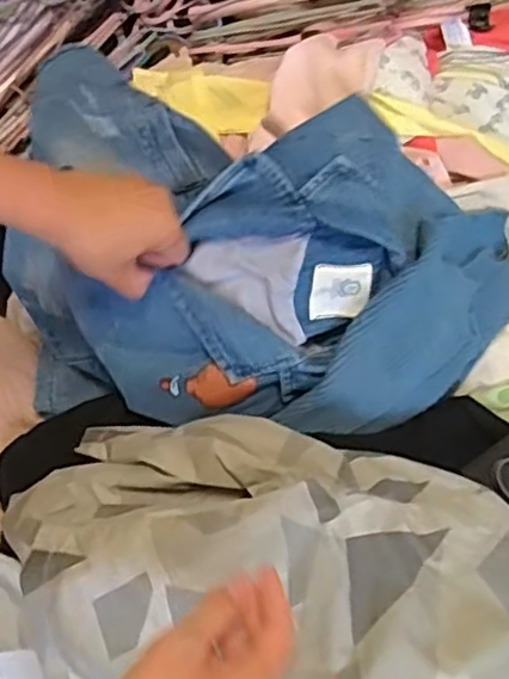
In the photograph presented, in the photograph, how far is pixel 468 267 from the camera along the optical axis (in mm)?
644

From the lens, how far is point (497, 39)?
70.7 cm

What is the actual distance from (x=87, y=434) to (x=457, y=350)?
1.101ft

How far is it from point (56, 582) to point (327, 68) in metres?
0.47

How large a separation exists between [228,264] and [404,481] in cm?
22.3

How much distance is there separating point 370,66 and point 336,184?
0.12 metres

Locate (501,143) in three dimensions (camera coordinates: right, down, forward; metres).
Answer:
(0.230, -0.184, 0.678)

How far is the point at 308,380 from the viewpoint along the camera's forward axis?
63.8 cm

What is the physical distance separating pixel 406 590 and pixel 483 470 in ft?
0.56

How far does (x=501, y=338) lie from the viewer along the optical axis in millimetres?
714

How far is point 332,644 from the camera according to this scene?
52.8 centimetres

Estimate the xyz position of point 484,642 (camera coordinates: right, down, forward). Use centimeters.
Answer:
(15.9, 20.8, 54.9)

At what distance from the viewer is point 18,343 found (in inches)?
29.13

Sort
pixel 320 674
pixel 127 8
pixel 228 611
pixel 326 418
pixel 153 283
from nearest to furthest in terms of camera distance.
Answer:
pixel 228 611 → pixel 320 674 → pixel 153 283 → pixel 326 418 → pixel 127 8

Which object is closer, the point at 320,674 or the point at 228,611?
the point at 228,611

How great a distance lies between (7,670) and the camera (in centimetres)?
66.2

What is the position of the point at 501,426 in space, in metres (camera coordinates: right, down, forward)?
(0.228, 0.078, 0.709)

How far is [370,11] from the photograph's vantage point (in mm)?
744

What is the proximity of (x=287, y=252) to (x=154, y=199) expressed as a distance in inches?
5.17

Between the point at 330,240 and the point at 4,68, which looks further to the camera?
the point at 4,68

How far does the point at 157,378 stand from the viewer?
62.9 centimetres

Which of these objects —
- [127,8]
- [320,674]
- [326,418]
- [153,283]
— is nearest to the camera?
[320,674]

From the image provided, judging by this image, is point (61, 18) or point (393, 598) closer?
point (393, 598)
